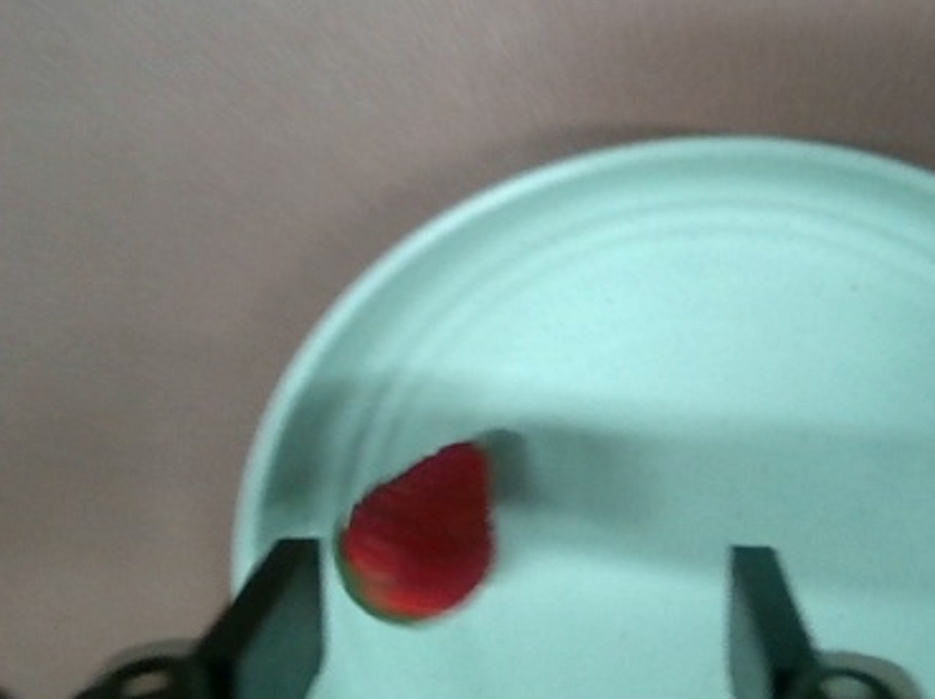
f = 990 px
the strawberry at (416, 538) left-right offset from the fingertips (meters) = 0.021 to the left
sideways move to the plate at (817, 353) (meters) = 0.057 to the right
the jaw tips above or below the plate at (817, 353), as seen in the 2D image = below
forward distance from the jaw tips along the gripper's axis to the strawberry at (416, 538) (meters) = 0.018
